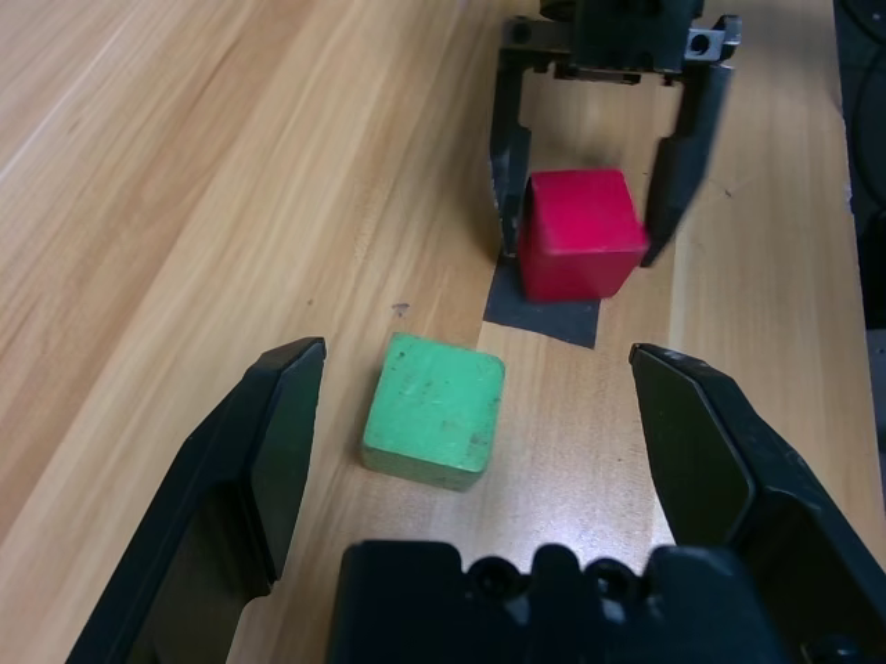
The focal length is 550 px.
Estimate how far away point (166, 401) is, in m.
0.194
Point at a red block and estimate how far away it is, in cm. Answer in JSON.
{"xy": [583, 235], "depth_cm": 20.6}
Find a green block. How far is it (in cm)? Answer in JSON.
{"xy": [422, 439], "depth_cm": 16.8}
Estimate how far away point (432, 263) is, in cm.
22.3
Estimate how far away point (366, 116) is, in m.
0.258
